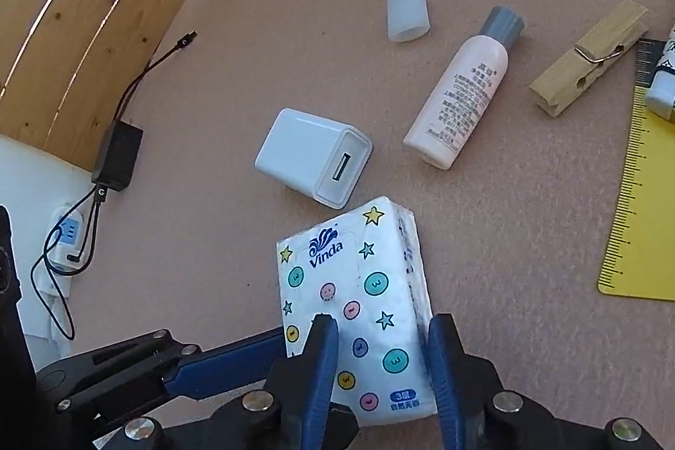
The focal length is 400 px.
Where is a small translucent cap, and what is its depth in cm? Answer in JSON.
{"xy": [409, 11], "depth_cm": 17.6}
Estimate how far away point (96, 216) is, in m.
0.339
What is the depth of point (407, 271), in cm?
12.4
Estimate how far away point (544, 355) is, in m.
0.115
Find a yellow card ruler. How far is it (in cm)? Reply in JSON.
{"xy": [668, 201], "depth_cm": 10.4}
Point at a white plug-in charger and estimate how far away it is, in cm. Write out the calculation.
Location: (314, 157)
Endpoints: (296, 190), (331, 120)
Size in the image = √((331 - 296)² + (190 - 120)²) = 78 px
Actual size ≈ 3.4 cm
Distance = focal length × actual size / size in the image = 400 × 3.4 / 78 = 17.4 cm
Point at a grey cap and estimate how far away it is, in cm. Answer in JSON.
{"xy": [504, 25], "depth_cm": 13.9}
